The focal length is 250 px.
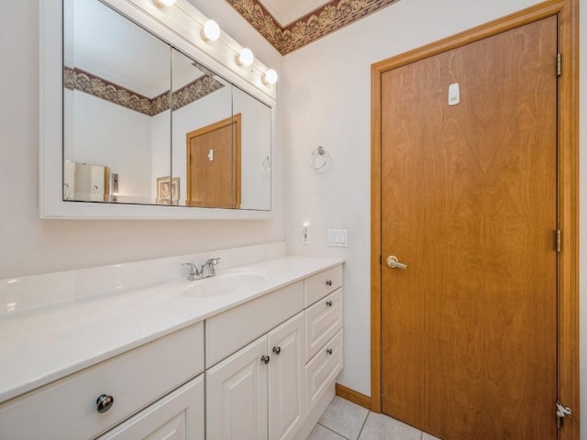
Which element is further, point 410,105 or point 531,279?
point 410,105

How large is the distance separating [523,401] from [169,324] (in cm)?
159

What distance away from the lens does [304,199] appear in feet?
5.82

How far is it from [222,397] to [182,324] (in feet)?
1.06

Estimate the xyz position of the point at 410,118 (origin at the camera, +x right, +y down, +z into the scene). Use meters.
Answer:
(0.65, -0.57, 1.38)

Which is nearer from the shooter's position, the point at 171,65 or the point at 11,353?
the point at 11,353

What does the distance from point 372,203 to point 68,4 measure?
1.52 metres

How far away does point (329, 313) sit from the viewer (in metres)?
1.45

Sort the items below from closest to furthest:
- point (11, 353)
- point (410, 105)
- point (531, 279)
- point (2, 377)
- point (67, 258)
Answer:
point (2, 377), point (11, 353), point (67, 258), point (531, 279), point (410, 105)

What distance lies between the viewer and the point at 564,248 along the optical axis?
41.5 inches

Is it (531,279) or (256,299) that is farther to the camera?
(531,279)

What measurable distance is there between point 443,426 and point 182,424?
1381 mm

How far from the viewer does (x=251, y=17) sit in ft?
5.30

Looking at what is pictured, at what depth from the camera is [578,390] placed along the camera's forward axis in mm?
1050

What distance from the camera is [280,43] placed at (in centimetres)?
188

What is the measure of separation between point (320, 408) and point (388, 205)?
1266 millimetres

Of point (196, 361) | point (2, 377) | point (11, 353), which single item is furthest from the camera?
point (196, 361)

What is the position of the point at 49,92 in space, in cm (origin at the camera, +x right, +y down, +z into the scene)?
(-77, -40, 78)

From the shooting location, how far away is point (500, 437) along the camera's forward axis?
1200 mm

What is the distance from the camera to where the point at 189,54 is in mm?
1181

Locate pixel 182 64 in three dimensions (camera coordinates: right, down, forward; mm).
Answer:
(-526, -734, 1168)

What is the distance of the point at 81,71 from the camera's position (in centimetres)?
86

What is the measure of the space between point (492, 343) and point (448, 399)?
0.39m
